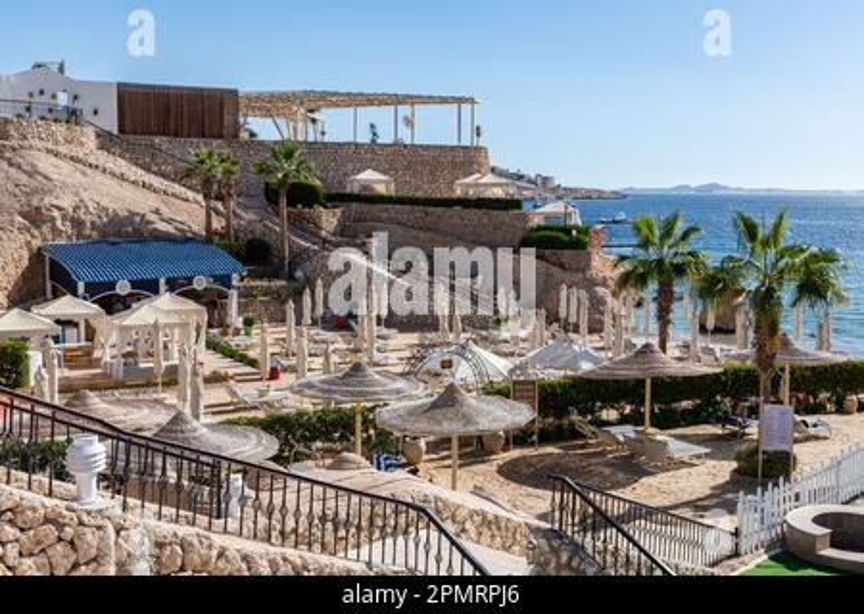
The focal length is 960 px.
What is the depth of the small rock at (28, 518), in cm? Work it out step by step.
Edge pixels: (13, 516), (44, 516)
Real size ≈ 28.2 cm
Apparent size = 44 − 13 = 31 px
Depth = focal length × real size ÷ apparent size = 960 × 28.2 ÷ 31 = 873.3 cm
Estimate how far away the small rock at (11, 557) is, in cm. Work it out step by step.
Edge pixels: (11, 542), (11, 572)
Real size ≈ 27.1 cm
Apparent size = 572 − 542 = 30 px
Depth = focal length × real size ÷ apparent size = 960 × 27.1 ÷ 30 = 867.2 cm
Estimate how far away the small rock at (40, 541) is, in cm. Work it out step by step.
Edge pixels: (18, 546), (58, 533)
Real size ≈ 38.1 cm
Apparent size = √((58 − 18)² + (546 − 533)²) = 42 px
Depth = focal length × real size ÷ apparent size = 960 × 38.1 ÷ 42 = 870.9 cm
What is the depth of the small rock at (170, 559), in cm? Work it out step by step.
Edge pixels: (168, 544), (168, 574)
Real size ≈ 28.7 cm
Apparent size = 574 − 544 = 30 px
Depth = focal length × real size ÷ apparent size = 960 × 28.7 ÷ 30 = 918.4 cm
